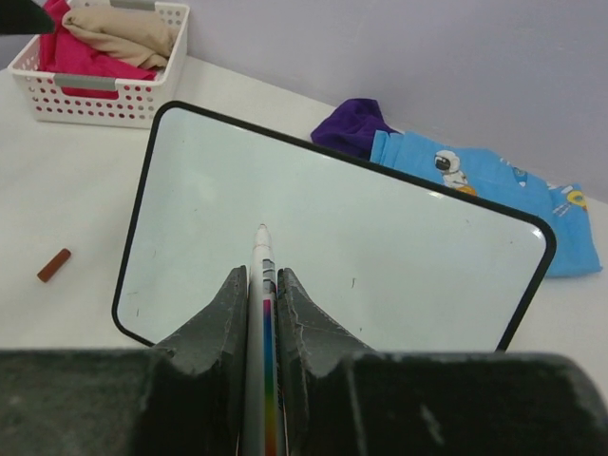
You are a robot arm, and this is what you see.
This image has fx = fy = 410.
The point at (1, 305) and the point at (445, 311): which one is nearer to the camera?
For the point at (1, 305) versus the point at (445, 311), closer to the camera is the point at (445, 311).

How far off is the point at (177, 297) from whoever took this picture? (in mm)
The camera's distance to the point at (177, 297) comes out to 339 mm.

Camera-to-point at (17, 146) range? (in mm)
The distance between the lens and the point at (17, 146) is 528 mm.

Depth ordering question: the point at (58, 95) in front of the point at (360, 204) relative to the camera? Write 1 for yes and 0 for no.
0

